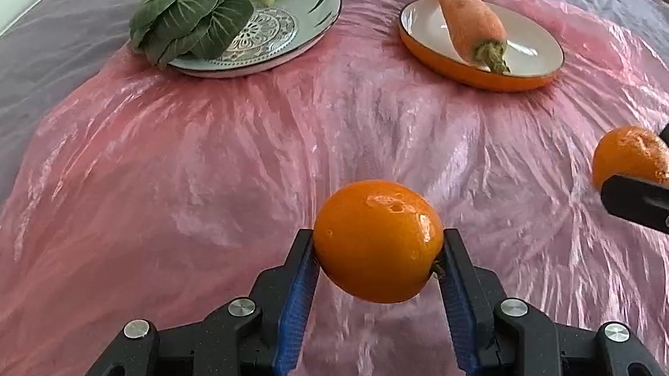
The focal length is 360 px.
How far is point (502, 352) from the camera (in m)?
0.066
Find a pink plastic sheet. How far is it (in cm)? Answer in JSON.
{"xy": [159, 188], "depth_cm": 17.0}
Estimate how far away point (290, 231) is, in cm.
17.5
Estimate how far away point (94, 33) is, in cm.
28.1
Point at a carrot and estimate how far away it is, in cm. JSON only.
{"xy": [475, 30], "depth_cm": 28.6}
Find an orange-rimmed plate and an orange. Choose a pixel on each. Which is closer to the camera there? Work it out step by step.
Orange-rimmed plate: pixel (534, 56), depth ≈ 32.6 cm
Orange: pixel (377, 233), depth ≈ 9.8 cm
Compare the depths: 9.8 < 32.6
Answer: orange
